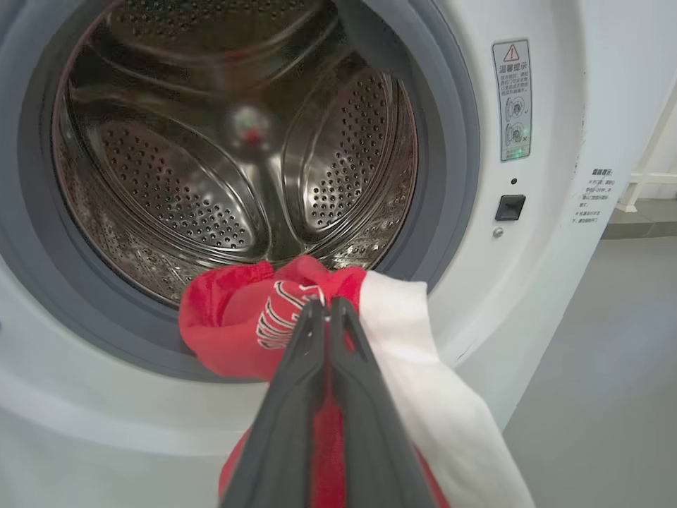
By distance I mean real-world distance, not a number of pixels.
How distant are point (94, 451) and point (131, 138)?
1.399ft

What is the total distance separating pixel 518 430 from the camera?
0.613 metres

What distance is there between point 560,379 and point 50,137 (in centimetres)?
90.3

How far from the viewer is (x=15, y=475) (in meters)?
0.291

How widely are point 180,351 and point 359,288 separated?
24.7cm

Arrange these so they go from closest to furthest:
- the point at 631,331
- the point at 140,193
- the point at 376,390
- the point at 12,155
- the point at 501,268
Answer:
the point at 376,390, the point at 12,155, the point at 501,268, the point at 140,193, the point at 631,331

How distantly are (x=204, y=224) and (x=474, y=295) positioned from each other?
18.27 inches

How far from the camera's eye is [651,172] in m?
1.318

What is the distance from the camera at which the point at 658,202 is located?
1389 millimetres

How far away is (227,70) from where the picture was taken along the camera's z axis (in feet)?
1.560

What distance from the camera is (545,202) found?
28.5cm

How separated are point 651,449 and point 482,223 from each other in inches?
25.49

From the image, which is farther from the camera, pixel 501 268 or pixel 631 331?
pixel 631 331

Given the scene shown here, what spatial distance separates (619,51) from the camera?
220 mm

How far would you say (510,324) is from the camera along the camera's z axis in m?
0.333

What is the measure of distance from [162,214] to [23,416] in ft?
1.238

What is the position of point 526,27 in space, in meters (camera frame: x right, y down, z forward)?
(0.122, -0.147, 0.216)

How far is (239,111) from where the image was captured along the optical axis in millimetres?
508

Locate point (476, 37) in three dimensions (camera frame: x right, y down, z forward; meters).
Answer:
(0.088, -0.138, 0.213)

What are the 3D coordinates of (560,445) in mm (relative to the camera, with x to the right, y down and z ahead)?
(386, 334, 595)

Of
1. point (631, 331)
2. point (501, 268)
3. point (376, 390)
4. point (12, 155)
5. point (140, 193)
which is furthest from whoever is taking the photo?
point (631, 331)

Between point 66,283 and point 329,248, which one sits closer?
point 66,283

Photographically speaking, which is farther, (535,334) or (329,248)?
(329,248)
